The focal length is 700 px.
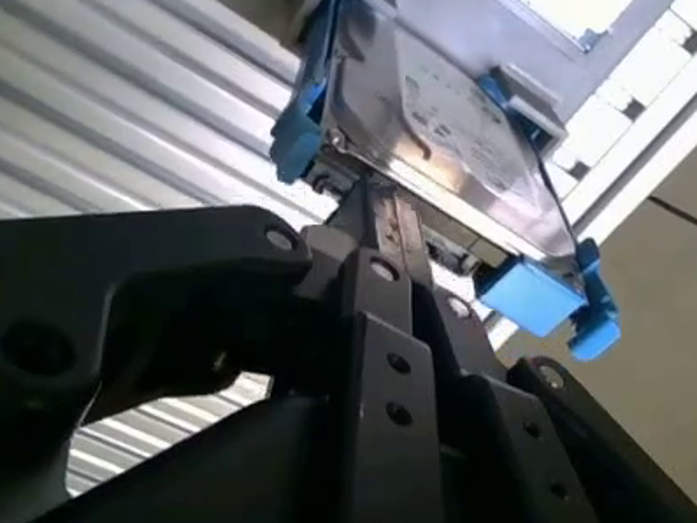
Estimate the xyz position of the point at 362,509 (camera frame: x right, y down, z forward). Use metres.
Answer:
(0.001, 0.025, 0.070)

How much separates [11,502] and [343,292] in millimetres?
59

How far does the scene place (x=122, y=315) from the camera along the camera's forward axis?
89 mm

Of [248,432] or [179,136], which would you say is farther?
[179,136]

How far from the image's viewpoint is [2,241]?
0.270ft

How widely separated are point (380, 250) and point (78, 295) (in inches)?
2.64

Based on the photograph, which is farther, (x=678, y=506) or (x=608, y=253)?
(x=608, y=253)

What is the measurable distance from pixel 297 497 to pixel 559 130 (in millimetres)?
259

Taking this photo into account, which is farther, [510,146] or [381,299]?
[510,146]

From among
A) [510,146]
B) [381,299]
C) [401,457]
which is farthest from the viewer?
[510,146]

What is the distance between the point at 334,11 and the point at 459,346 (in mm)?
177

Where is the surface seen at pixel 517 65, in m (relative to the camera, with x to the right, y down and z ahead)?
(0.078, -0.091, 0.319)

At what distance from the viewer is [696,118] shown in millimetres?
340

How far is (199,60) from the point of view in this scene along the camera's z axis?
0.328 metres

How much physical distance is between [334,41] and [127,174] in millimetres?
176

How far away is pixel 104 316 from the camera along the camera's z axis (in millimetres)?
81

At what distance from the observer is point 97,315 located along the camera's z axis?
0.263 feet

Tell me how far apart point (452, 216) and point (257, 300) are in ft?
0.315

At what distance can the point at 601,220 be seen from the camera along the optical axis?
0.372 metres

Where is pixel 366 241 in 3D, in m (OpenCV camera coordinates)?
(0.004, -0.004, 0.143)

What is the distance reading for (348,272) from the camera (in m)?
0.119

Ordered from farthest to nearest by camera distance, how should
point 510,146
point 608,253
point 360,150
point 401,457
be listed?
point 608,253 > point 510,146 > point 360,150 > point 401,457

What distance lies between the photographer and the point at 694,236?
131.3cm
